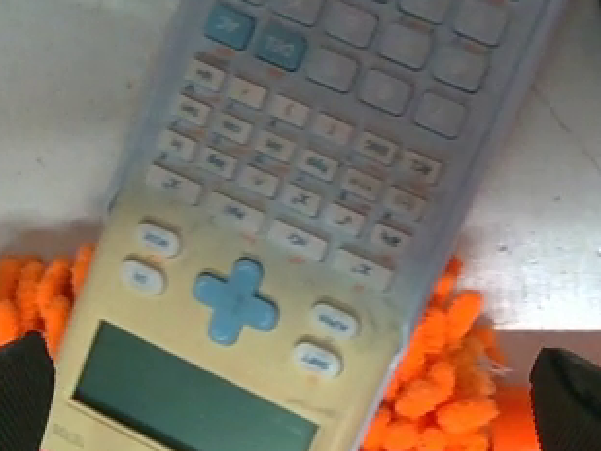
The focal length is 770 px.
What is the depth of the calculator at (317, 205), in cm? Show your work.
True span ≈ 7.9 cm
Opposite edges: (137, 126), (445, 261)
Apparent span = √((445 − 137)² + (261 − 126)²) = 336 px
Distance = focal length × true span ÷ apparent span = 770 × 7.9 ÷ 336 = 18.1 cm
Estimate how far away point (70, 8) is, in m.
0.208
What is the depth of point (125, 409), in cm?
19.4
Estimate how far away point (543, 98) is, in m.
0.192
